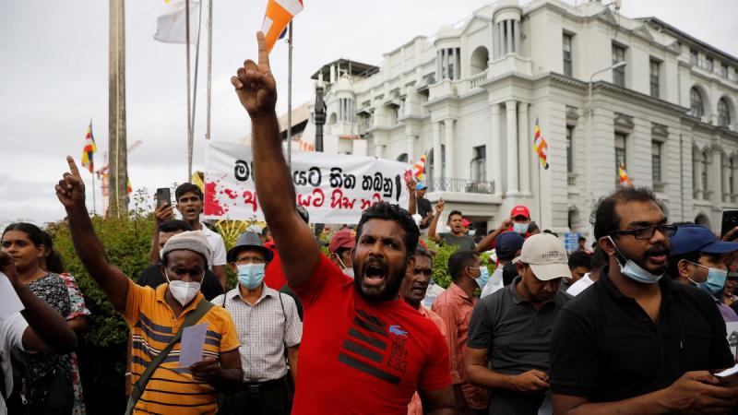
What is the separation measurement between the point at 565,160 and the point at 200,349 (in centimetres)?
2542

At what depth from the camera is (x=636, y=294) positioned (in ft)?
7.45

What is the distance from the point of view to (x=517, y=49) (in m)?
26.4

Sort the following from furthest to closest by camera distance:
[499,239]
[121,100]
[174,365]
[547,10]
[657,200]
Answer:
[547,10] → [121,100] → [499,239] → [174,365] → [657,200]

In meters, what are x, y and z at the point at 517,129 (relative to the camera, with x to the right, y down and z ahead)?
(7.35, -3.85, 25.97)

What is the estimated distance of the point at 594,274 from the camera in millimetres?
4609

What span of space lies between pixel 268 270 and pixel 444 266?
3.71 metres

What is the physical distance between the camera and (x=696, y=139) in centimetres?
3453

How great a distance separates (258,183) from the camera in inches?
75.9

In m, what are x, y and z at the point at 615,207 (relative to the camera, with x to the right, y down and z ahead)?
(1.10, 0.00, 2.36)

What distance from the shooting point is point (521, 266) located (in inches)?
146

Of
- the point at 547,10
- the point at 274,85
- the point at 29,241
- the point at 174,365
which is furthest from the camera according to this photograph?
the point at 547,10

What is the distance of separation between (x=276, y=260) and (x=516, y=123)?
23.2m

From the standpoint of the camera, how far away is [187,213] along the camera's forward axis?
550 cm

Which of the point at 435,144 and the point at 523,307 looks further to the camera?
the point at 435,144

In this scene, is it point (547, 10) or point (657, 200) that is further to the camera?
point (547, 10)

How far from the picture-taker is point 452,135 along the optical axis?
29.2 metres

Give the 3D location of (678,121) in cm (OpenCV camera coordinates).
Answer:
(1856, -517, 3155)

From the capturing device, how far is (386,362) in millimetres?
2111

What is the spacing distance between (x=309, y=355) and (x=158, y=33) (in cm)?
1149

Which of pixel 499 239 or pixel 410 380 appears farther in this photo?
pixel 499 239

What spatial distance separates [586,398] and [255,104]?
1.72m

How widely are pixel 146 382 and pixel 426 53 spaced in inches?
1347
